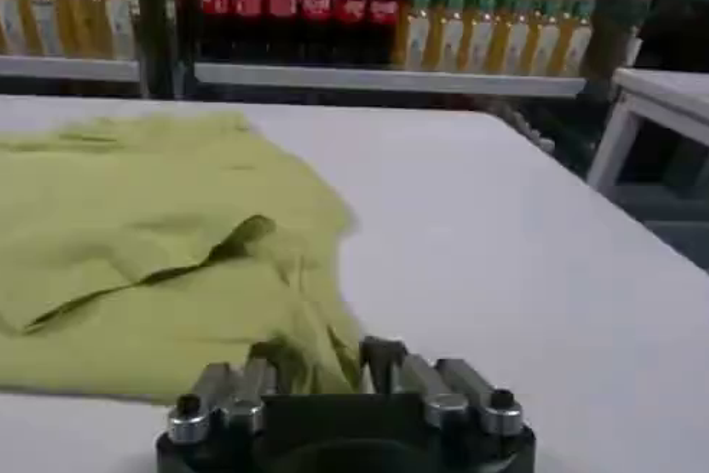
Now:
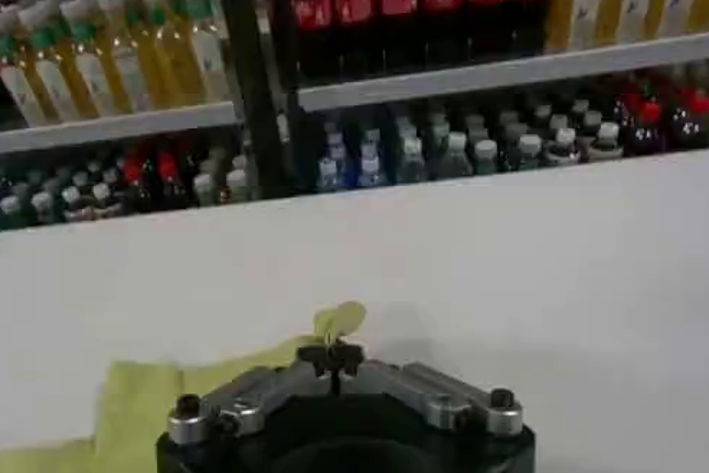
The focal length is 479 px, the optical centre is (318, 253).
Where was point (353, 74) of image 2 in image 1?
[242, 58]
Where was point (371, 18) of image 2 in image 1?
[259, 15]
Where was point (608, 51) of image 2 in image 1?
[432, 76]
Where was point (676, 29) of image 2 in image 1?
[477, 69]
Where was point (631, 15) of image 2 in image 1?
[448, 53]
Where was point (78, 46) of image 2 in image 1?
out of view
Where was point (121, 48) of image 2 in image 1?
out of view
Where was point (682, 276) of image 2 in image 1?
[382, 151]
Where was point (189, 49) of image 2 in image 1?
[103, 10]
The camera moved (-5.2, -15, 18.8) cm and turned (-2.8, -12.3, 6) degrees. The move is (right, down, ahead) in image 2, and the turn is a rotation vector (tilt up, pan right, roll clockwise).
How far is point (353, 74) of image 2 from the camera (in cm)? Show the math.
In image 1: (242, 58)
Lens distortion: small
With the camera's turn undone = (242, 58) rotated by (2.8, 12.3, -6) degrees = (324, 37)
Shift in y = 37 - 74 = -37 px
Pixels from centre = 37 - 253 = -216 px
Depth = (focal length · move down - pixels from centre · move ahead) / shift = (479 · (-15) - (-216) · 18.8) / (-37) = (-7185 - (-4060.8)) / (-37) = -3124.2 / (-37) = 84.4 cm
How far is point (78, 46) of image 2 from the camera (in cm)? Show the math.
In image 1: out of view, so can't triangulate
Estimated depth ≈ 84.0 cm
